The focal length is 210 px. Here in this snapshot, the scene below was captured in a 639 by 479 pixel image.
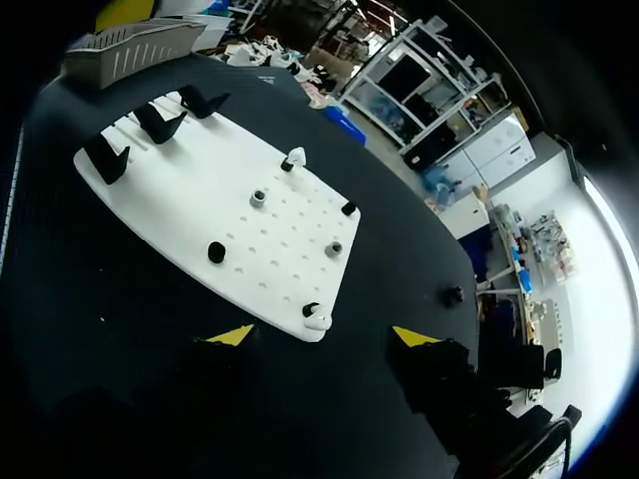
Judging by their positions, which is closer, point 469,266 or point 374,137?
point 469,266

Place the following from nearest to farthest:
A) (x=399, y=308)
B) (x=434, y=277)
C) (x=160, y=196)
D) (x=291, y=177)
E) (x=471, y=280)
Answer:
1. (x=160, y=196)
2. (x=291, y=177)
3. (x=399, y=308)
4. (x=434, y=277)
5. (x=471, y=280)

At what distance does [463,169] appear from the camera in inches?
95.19

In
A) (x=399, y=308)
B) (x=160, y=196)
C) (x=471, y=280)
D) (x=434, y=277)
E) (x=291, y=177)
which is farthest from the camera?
(x=471, y=280)

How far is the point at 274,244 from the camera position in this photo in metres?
0.163

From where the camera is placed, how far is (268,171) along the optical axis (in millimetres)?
190

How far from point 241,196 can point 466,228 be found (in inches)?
109.42

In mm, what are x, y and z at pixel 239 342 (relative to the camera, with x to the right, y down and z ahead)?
(-36, 39, 78)

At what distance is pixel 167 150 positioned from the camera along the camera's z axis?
0.446 feet

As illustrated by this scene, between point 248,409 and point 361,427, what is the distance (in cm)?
10.8

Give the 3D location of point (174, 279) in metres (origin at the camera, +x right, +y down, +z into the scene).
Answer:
(-0.102, 0.020, 0.116)

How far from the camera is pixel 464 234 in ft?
7.424

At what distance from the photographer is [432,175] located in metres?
2.525

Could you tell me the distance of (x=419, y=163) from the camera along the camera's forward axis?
2671mm

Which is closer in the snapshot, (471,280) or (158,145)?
(158,145)

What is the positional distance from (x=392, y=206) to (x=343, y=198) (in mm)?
114

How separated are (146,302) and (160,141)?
0.139 meters

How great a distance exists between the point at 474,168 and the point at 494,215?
2.442 feet

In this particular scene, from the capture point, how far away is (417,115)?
7.343ft

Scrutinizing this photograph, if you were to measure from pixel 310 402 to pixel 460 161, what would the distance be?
3284 millimetres

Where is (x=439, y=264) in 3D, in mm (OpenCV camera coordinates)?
(201, 25, 327)

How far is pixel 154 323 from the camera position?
98 mm

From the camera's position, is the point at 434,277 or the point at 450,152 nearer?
the point at 434,277
